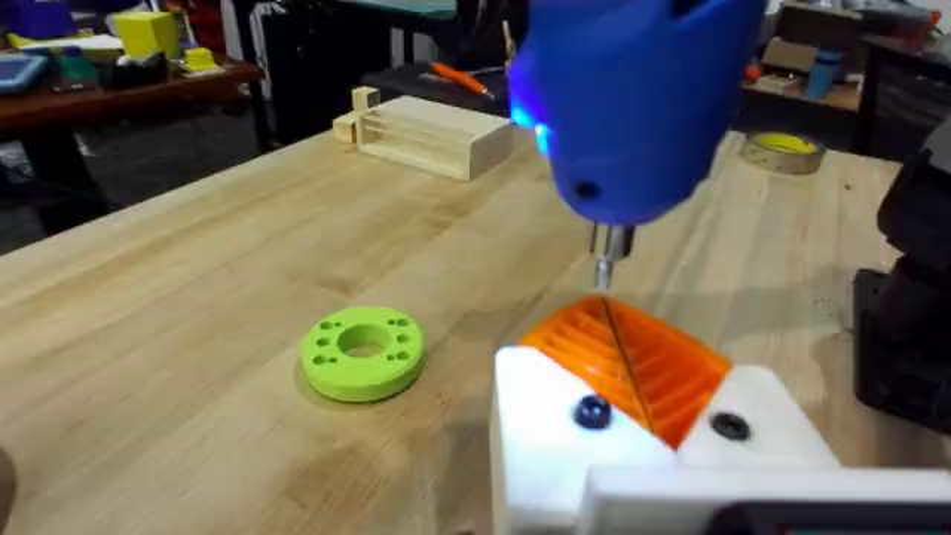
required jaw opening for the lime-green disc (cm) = 8.4
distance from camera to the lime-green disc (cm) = 41.2
